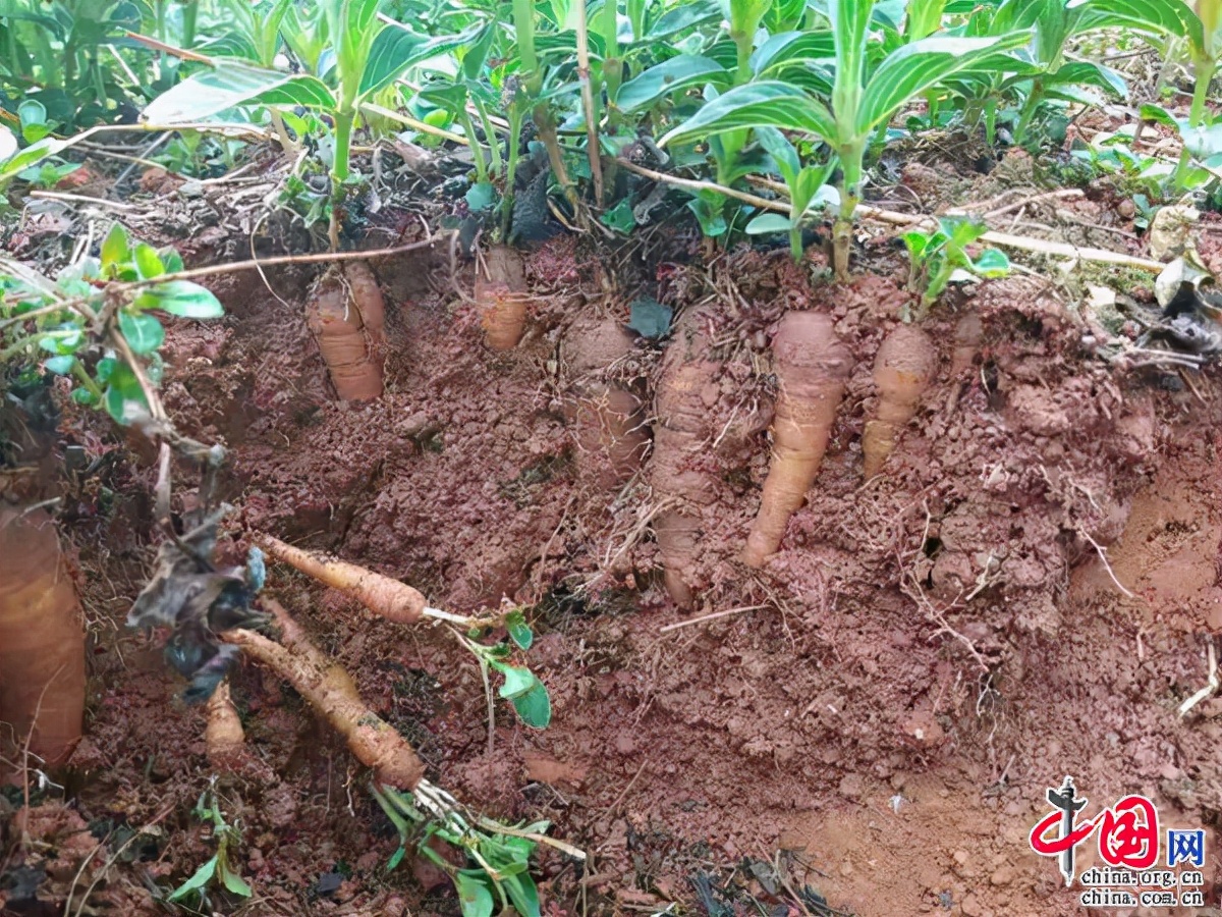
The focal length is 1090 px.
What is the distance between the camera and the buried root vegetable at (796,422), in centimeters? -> The range from the camera to the buried root vegetable at (796,422) is 55.6cm.
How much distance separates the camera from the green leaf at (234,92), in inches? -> The distance from the camera to the green leaf at (234,92) is 19.2in.
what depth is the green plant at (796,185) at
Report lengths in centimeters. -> The green plant at (796,185) has a depth from the camera of 51.6cm.
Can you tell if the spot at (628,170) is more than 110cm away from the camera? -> No.
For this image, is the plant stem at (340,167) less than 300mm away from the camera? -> No.
